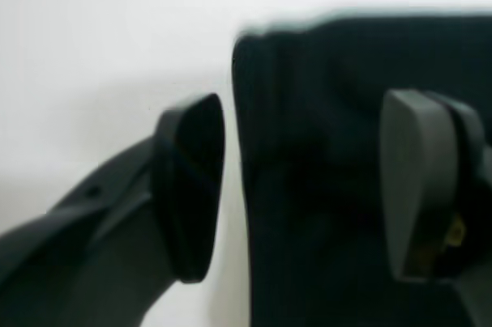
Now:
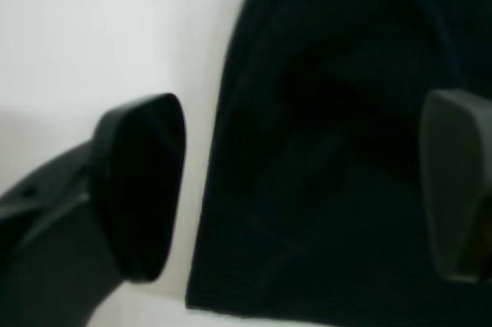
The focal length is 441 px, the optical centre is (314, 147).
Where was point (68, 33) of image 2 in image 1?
[150, 97]
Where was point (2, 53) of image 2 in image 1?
[104, 117]
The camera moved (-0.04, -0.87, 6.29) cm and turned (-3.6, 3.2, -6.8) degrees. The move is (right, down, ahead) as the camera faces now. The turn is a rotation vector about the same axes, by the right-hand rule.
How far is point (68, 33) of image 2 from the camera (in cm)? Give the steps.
Match in image 1: (150, 97)
Lens distortion: small
Corrected for the turn = (150, 97) rotated by (3.6, -3.2, 6.8) degrees = (129, 46)
Shift in x = 129 - 68 = 61 px
Pixels from centre = 129 - 314 = -185 px
Depth = (focal length * move right - pixels from centre * move ahead) / shift = (441 * (-0.04) - (-185) * 6.29) / 61 = (-17.64 - (-1163.65)) / 61 = 1146.01 / 61 = 18.8 cm
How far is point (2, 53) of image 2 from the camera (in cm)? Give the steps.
Match in image 1: (104, 117)
Lens distortion: small
Corrected for the turn = (104, 117) rotated by (3.6, -3.2, 6.8) degrees = (78, 61)
Shift in x = 78 - 2 = 76 px
Pixels from centre = 78 - 314 = -236 px
Depth = (focal length * move right - pixels from centre * move ahead) / shift = (441 * (-0.04) - (-236) * 6.29) / 76 = (-17.64 - (-1484.44)) / 76 = 1466.8 / 76 = 19.3 cm
